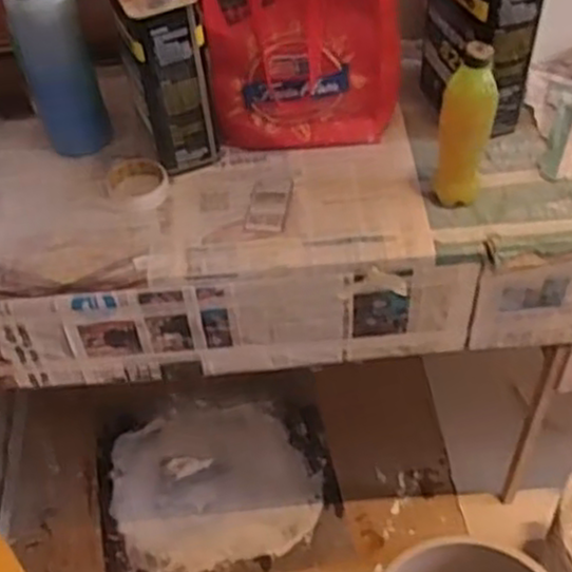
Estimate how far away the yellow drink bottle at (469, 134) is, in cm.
96.7
